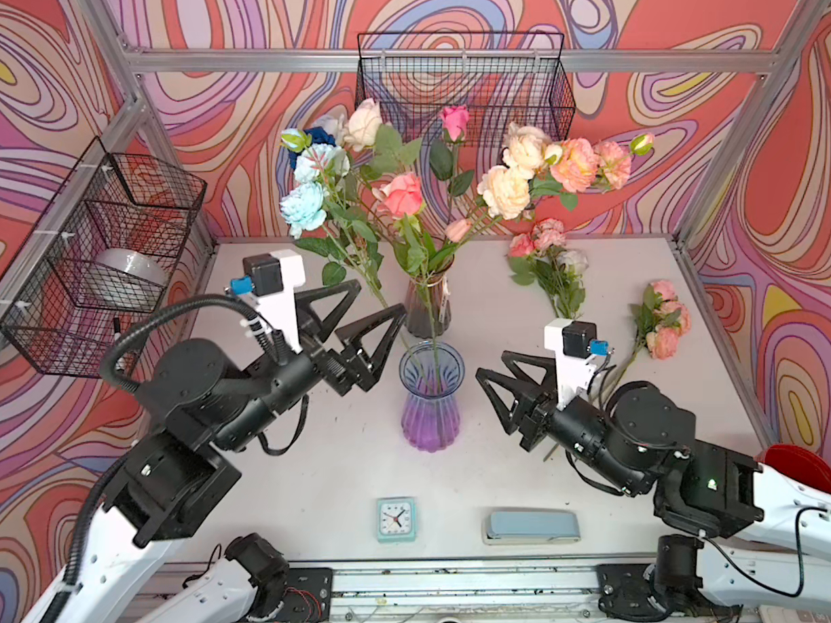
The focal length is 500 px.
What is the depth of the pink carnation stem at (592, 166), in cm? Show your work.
Real size ≈ 18.6 cm
Endpoints: (530, 192), (654, 141)
Apparent size = sqrt((654 - 530)^2 + (192 - 141)^2) = 134 px
Depth = focal length * real size / apparent size = 500 * 18.6 / 134 = 69.4 cm
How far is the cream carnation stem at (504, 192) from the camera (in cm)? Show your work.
Real size ≈ 8.4 cm
Endpoints: (480, 177), (528, 207)
Apparent size = sqrt((528 - 480)^2 + (207 - 177)^2) = 57 px
Depth = focal length * real size / apparent size = 500 * 8.4 / 57 = 73.7 cm
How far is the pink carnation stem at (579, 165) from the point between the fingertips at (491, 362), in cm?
31.4
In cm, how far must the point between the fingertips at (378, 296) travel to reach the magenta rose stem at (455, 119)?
38.6
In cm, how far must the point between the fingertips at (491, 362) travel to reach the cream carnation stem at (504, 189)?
25.8
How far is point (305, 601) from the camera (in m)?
0.730
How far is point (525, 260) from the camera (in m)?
1.185
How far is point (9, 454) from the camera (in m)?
0.667
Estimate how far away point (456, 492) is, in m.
0.846
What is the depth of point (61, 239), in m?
0.711
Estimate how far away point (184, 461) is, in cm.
42.6
